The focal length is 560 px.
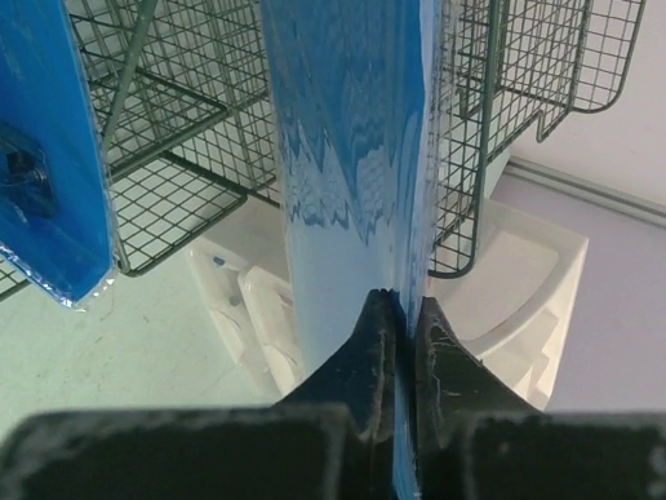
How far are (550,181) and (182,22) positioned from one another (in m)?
0.744

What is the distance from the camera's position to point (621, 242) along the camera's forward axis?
34.37 inches

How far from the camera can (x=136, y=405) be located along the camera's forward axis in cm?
48.5

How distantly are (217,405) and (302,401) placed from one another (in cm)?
51.6

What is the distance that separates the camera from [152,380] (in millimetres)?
487

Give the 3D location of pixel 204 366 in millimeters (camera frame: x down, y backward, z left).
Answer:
(106, -532, 114)

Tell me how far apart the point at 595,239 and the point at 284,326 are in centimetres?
66.1

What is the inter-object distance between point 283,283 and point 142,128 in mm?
138

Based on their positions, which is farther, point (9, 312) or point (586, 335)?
point (586, 335)

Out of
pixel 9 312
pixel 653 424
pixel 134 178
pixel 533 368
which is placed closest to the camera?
pixel 653 424

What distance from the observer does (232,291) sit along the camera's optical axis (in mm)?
487

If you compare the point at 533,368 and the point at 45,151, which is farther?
the point at 533,368

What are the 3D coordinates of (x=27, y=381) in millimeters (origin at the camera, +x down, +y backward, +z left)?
(86, -399, 197)

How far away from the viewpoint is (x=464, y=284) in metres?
0.374

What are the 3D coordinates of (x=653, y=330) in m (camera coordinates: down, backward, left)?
(0.128, -0.813, -0.506)

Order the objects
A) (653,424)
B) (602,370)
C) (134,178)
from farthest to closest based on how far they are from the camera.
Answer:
(602,370) → (134,178) → (653,424)

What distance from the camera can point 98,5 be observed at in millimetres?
332

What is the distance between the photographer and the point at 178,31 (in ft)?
1.214

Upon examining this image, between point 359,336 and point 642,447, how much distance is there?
0.261 ft

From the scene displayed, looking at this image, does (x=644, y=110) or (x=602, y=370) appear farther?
(x=602, y=370)

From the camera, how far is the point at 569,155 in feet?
2.781

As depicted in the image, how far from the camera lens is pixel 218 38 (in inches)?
15.58

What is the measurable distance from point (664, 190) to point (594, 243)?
147mm
